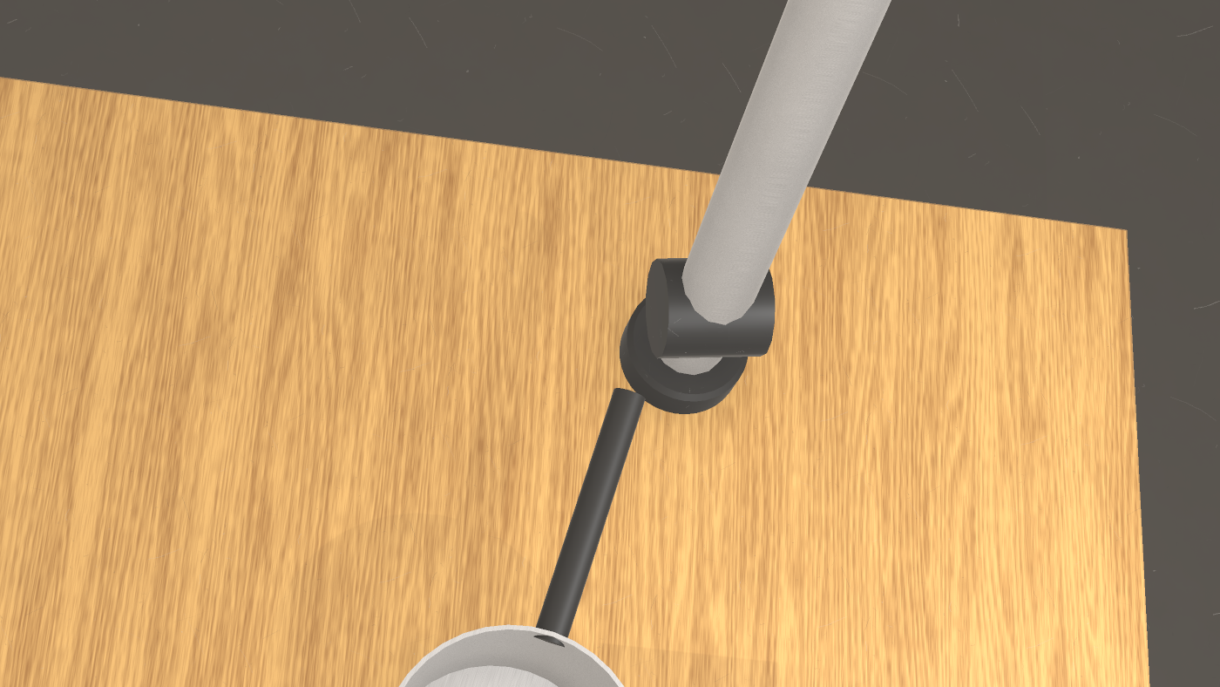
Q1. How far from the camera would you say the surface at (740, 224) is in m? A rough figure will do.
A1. 1.3

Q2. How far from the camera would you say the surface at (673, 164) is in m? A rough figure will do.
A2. 2.4

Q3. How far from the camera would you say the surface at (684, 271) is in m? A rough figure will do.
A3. 1.4

